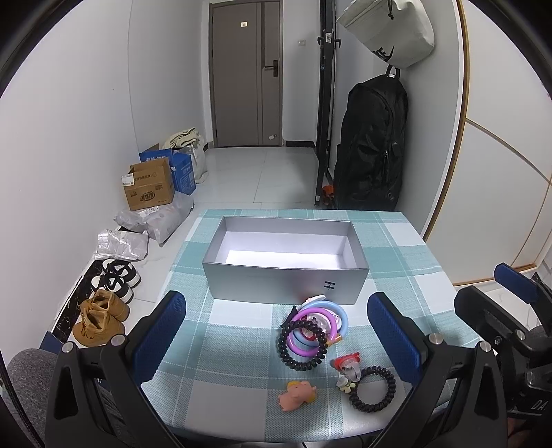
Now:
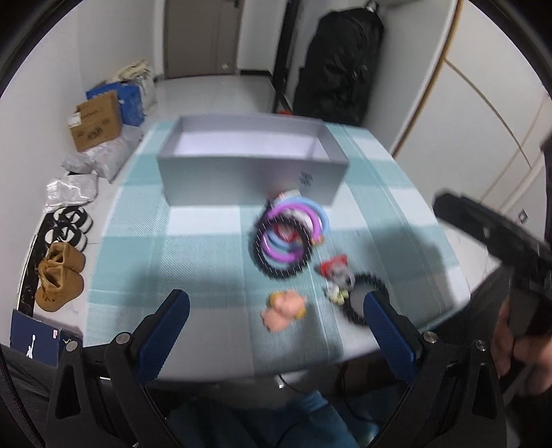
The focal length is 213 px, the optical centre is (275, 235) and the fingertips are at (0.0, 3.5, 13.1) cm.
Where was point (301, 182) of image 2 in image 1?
[326, 287]
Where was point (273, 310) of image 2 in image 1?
[287, 394]
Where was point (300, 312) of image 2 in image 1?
[309, 398]
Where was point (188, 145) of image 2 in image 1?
[231, 243]
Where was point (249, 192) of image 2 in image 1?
[281, 294]
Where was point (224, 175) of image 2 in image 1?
[259, 280]
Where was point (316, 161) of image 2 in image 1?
[340, 269]
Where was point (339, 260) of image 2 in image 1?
[352, 356]
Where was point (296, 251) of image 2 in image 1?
[315, 348]
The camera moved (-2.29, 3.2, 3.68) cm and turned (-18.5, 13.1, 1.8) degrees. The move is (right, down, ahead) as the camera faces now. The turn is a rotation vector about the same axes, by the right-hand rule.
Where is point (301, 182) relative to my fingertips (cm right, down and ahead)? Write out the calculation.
Same point in image 1: (326, 287)
Lens distortion: too large to triangulate
Depth: about 20.0 cm
Right of the camera = (x - centre x) * depth / focal length = (301 - 275) * 20.0 / 213 = 2.4 cm
Down from the camera = (y - centre y) * depth / focal length = (182 - 235) * 20.0 / 213 = -5.0 cm
Offset = (right, down, depth) - fingertips = (2.4, -5.0, 20.0) - (0.0, 3.5, 13.1) = (2.4, -8.5, 6.9) cm
Between the fingers? no
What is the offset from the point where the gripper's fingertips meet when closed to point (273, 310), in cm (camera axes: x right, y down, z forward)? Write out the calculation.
Same point in image 1: (287, 394)
Lens distortion: too large to triangulate
Depth: about 14.6 cm
Right of the camera: about -0.2 cm
Down from the camera: about 5.4 cm
Offset = (right, down, depth) - fingertips = (-0.2, 5.4, 14.6) - (0.0, 3.5, 13.1) = (-0.2, 1.9, 1.5) cm
Between the fingers? no
